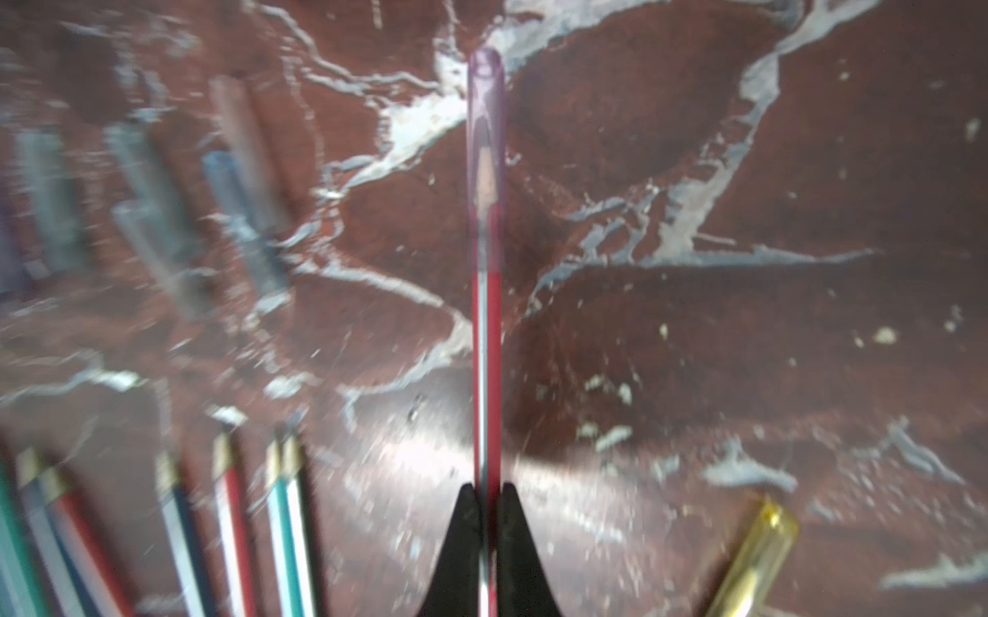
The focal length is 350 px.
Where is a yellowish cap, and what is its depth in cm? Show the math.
Pixel: (759, 555)
Opposite edges: (736, 557), (775, 577)
Size in the image = √((775 − 736)² + (577 − 557)²) = 44 px
Actual size ≈ 1.3 cm
Depth = focal length × actual size ÷ size in the image = 350 × 1.3 ÷ 44 = 10.3 cm
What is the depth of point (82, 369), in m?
0.14
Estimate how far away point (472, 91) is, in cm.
10.1
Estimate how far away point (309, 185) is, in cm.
11.8
